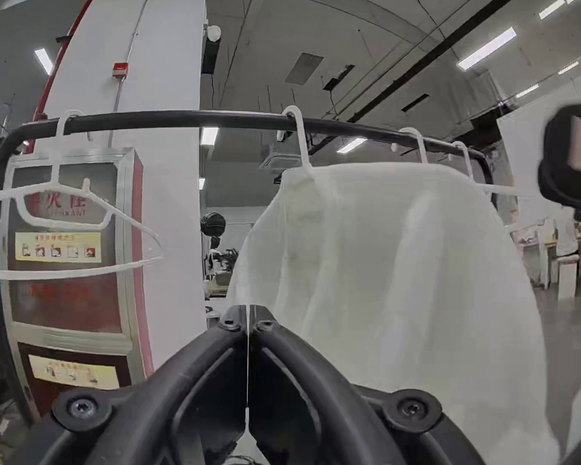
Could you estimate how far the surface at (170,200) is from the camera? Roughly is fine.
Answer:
107cm
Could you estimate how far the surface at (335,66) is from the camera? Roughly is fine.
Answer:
374cm
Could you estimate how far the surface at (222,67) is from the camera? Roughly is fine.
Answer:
361cm
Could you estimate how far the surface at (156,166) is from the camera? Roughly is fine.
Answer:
104cm
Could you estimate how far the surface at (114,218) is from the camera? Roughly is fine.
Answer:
76cm
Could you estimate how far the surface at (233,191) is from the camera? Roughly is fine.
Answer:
655cm
